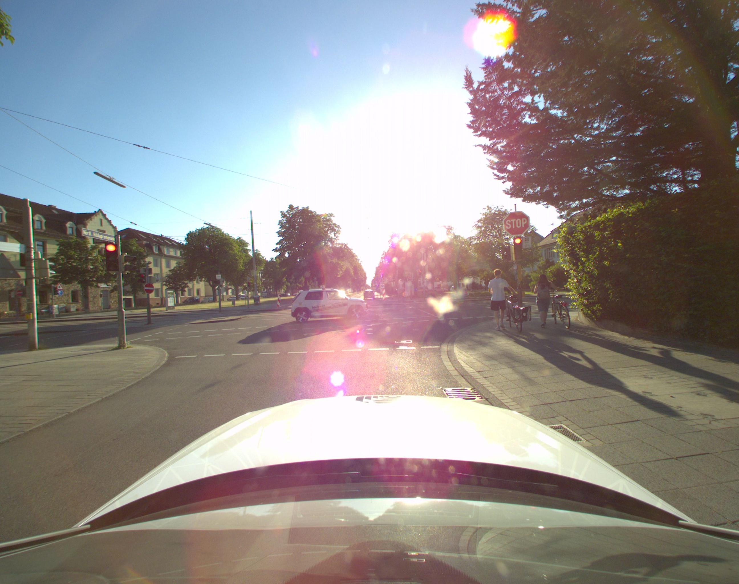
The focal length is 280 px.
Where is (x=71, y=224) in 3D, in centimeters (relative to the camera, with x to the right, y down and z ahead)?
(-4834, -1036, 4416)

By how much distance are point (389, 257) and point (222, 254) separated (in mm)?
35174

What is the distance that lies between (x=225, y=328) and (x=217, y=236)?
2125 inches

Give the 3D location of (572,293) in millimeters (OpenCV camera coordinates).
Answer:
(5847, 82, 8186)

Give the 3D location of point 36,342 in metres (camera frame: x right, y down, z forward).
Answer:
(-13.30, 2.04, 10.88)

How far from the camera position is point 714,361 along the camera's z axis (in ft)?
13.9

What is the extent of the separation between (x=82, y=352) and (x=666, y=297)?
561 inches

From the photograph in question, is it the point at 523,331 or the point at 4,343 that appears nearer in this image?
the point at 523,331

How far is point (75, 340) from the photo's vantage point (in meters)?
11.0

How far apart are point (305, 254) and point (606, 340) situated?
3662cm

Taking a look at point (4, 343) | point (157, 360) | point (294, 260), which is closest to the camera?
point (157, 360)

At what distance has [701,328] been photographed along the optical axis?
500cm

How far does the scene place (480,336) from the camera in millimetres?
7909

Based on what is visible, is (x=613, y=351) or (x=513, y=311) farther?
(x=513, y=311)

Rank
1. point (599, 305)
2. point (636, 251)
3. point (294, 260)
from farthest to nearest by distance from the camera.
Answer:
point (294, 260), point (599, 305), point (636, 251)

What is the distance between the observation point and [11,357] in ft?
24.3

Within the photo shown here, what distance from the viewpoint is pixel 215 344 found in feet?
27.6

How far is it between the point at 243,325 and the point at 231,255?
50008 mm

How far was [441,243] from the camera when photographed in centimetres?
3194

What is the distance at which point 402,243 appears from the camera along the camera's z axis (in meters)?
45.3

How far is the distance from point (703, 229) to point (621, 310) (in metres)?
2.53

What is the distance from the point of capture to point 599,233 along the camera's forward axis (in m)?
6.71
